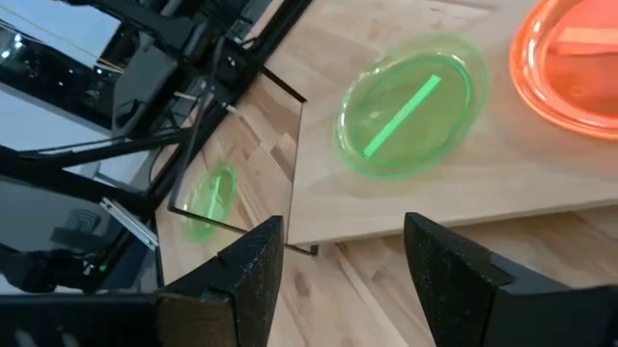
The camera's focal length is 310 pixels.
> How far should you strafe to line up with the orange plate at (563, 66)?
Right 6.8 inches
> What forward advance puts the fingertips level with the orange plate?
5.8 inches
> From the wrist camera's point of view, how high or low is the orange plate relative to the gripper's aim?
Up 2.0 inches
